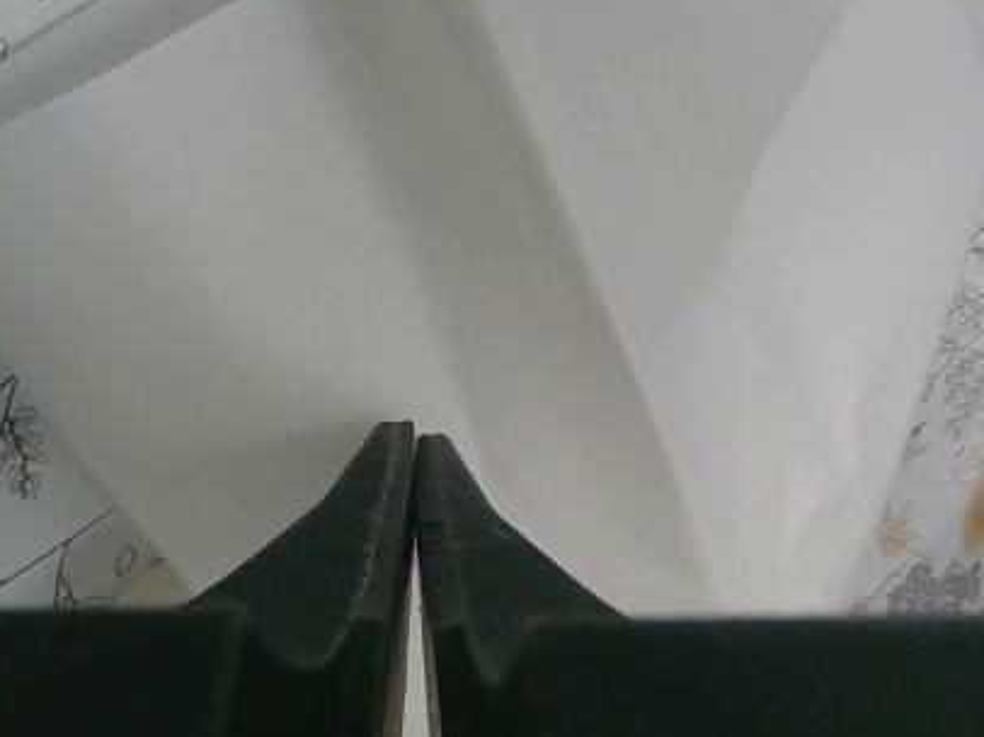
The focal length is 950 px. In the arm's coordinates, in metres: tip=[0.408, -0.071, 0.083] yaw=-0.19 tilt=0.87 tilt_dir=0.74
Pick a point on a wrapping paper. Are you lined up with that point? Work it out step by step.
Wrapping paper: pixel (633, 183)
Spot straight below the gripper: (318, 401)
Gap right in the image ≈ 0.060 m
Gap up in the image ≈ 0.038 m
Image right, in the arm's axes = (cos(yaw), sin(yaw)) = (cos(-0.19), sin(-0.19)) = (0.982, -0.189)
Image up, in the arm's axes = (-sin(yaw), cos(yaw)) = (0.189, 0.982)
Move = gap right * image right + gap up * image up = 0.060 * (0.982, -0.189) + 0.038 * (0.189, 0.982) = (0.066, 0.026) m
Target = tip + move = (0.408, -0.071) + (0.066, 0.026) = (0.474, -0.045) m
Length of the move = sqrt(0.066^2 + 0.026^2) = 0.071 m
Lined up (within 0.02 m)? 0.071 >= 0.02, so no
